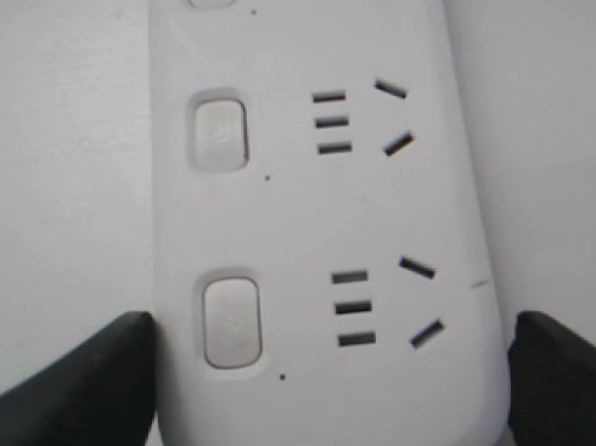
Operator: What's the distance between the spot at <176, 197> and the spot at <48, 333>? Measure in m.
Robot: Roughly 0.06 meters in a straight line.
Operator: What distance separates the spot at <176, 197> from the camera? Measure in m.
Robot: Maybe 0.12 meters.
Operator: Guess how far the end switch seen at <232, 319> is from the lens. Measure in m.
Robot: Roughly 0.11 meters.
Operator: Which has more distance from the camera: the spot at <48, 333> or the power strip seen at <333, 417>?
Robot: That's the spot at <48, 333>.
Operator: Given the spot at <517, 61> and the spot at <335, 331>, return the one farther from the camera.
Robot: The spot at <517, 61> is the farther one.
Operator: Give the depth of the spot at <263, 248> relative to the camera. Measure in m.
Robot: The spot at <263, 248> sits about 0.12 meters away.
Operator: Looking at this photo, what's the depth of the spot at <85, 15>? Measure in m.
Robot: About 0.17 meters.
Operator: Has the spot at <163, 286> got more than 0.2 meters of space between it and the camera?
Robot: No
